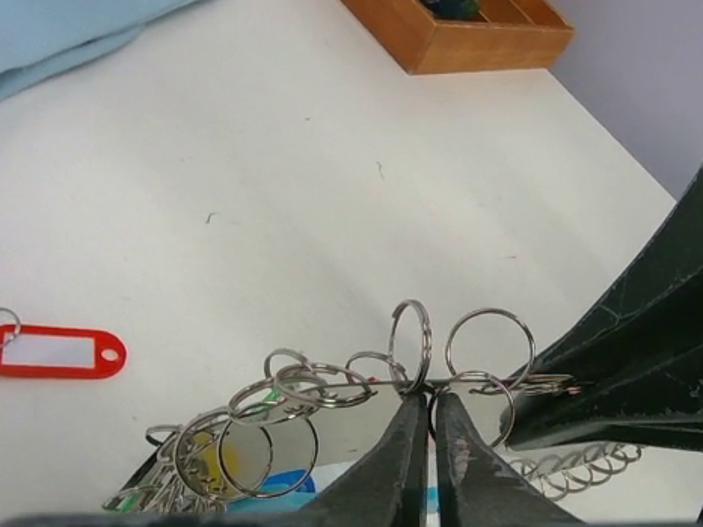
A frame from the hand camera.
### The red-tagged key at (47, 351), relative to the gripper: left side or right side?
left

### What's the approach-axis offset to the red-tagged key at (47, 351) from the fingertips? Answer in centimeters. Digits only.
5.7

